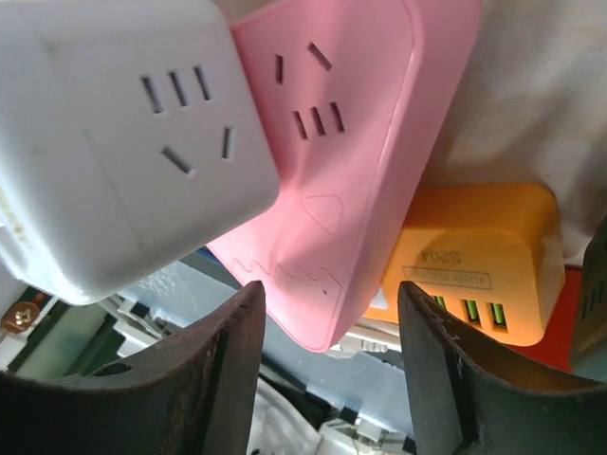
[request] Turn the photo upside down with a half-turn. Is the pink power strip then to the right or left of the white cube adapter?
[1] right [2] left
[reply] 2
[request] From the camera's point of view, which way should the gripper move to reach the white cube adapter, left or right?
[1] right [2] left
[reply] 2
